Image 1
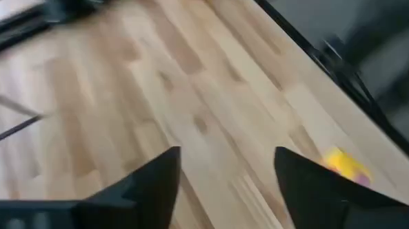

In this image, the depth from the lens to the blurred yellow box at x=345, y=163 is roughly 0.231m.
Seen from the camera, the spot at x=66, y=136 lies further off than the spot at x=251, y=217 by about 0.095m.
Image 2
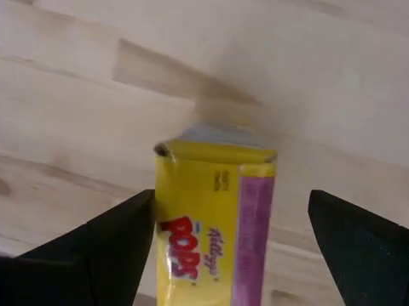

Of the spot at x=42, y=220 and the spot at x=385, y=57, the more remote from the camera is the spot at x=42, y=220.
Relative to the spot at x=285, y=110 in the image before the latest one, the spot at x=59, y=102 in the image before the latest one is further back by 0.064m.
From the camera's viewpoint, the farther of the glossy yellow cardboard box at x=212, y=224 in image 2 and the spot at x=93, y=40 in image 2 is the spot at x=93, y=40 in image 2.
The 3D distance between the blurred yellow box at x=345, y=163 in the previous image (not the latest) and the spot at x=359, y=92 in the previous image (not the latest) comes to 0.228m.
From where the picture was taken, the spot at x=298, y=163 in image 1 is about 0.084m away.
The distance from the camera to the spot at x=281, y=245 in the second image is 0.228m.
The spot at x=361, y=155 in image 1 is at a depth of 0.350m.
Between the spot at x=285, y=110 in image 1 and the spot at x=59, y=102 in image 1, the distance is 0.448m.
